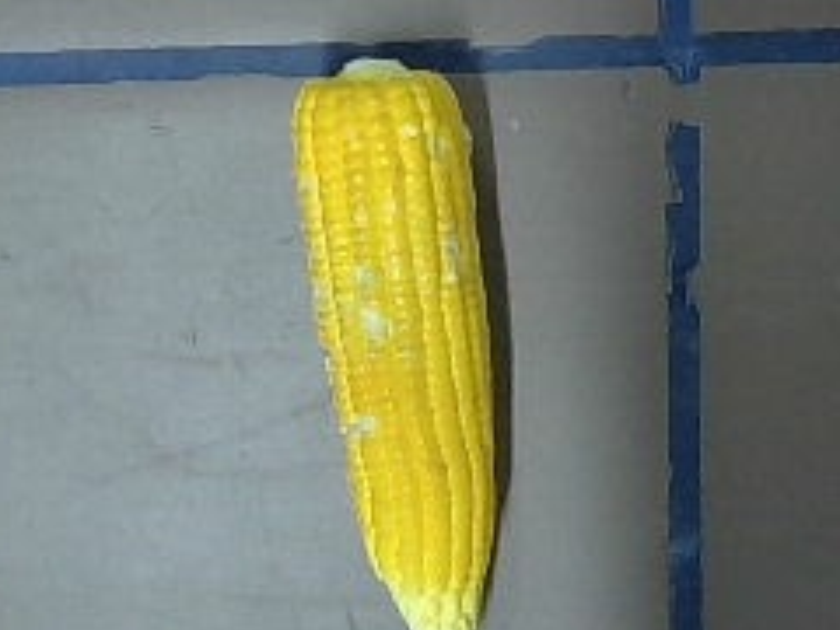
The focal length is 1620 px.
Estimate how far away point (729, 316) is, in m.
0.499
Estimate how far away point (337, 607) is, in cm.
51.9
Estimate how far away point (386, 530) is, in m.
0.471
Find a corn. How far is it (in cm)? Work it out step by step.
Location: (383, 145)
Edge pixels: (329, 374), (489, 359)
Apparent size = √((489 − 329)² + (374 − 359)²) = 161 px
True size ≈ 4.6 cm
Distance from the camera = focal length × true size / apparent size = 1620 × 4.6 / 161 = 46.3 cm
